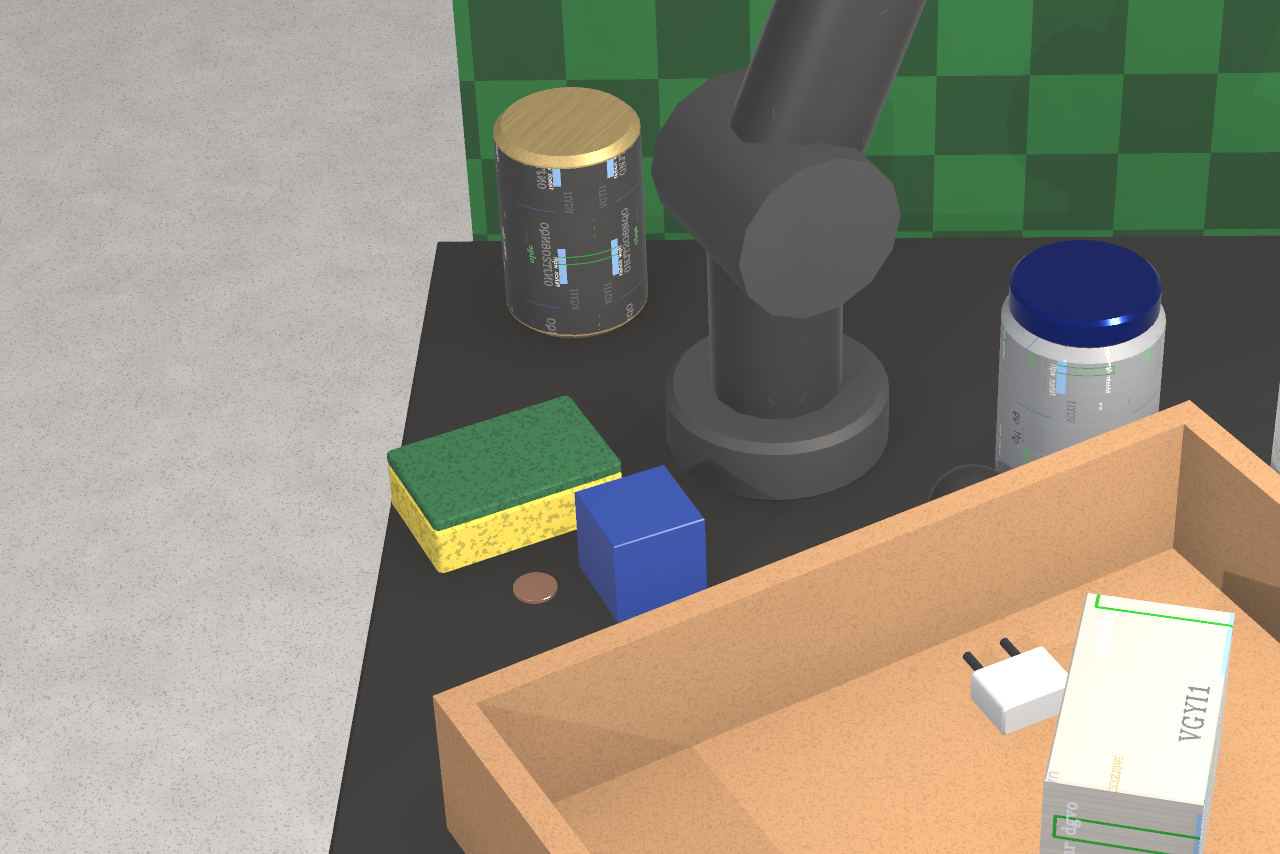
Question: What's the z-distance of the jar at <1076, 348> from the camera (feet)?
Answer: 4.4 ft.

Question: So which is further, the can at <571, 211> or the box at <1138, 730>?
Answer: The can.

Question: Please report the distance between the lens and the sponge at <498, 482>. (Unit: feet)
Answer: 4.6 ft.

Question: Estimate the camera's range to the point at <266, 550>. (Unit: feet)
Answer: 9.2 ft.

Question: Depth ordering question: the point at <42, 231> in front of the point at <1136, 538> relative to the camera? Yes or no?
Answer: No.

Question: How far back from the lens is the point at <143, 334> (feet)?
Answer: 10.2 ft.

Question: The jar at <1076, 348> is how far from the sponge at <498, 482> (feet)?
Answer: 0.9 ft.

